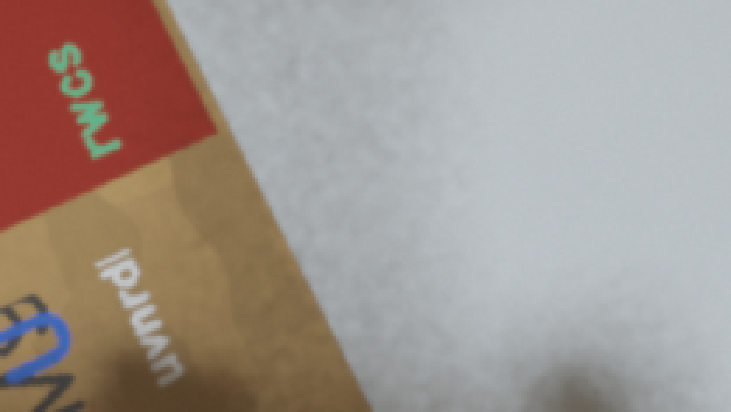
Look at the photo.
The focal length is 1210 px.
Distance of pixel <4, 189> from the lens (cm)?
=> 21.4 centimetres
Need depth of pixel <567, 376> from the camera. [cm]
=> 21.3 centimetres
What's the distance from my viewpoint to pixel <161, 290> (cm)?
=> 21.1 centimetres
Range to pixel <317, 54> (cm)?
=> 22.6 centimetres
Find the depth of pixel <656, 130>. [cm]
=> 22.6 centimetres
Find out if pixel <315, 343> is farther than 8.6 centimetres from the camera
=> yes
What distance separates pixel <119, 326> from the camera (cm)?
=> 20.9 centimetres
